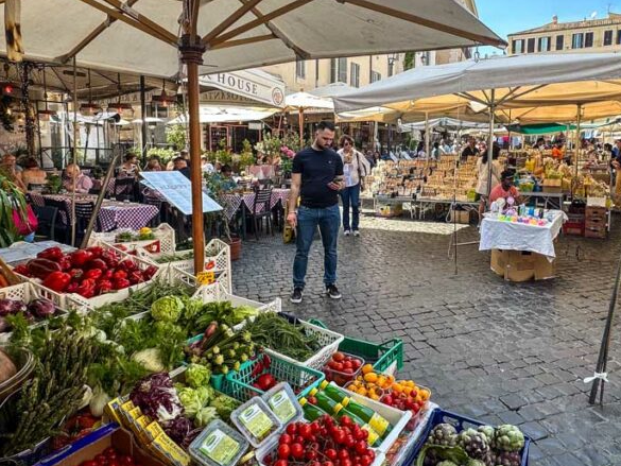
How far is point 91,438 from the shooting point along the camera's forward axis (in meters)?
2.06

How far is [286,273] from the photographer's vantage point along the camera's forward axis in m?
6.94

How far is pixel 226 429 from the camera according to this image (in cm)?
215

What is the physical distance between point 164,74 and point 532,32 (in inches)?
2514

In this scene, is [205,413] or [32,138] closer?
[205,413]

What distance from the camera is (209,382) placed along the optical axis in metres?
2.79

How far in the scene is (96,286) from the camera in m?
3.63

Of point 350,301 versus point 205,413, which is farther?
point 350,301

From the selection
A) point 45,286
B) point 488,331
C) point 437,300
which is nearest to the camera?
point 45,286

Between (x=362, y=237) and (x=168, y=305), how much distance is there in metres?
6.74

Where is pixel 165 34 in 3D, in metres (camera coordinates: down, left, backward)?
(-1.62, 1.15, -3.54)

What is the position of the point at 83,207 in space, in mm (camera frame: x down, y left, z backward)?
(-472, 3866, -7860)

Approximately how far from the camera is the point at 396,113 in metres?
12.0

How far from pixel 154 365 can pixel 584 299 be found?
5.49m

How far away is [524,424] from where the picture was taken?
310cm

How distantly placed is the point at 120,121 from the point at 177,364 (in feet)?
53.4

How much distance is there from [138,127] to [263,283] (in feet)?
48.1

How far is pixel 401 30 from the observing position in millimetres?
3619

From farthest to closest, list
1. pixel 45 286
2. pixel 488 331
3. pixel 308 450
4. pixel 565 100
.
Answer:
pixel 565 100 > pixel 488 331 > pixel 45 286 > pixel 308 450

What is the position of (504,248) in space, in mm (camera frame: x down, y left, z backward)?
(230, -2976, -6194)

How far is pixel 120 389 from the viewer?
2466 mm

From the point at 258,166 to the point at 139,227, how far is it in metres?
5.17

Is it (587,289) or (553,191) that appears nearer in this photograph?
(587,289)
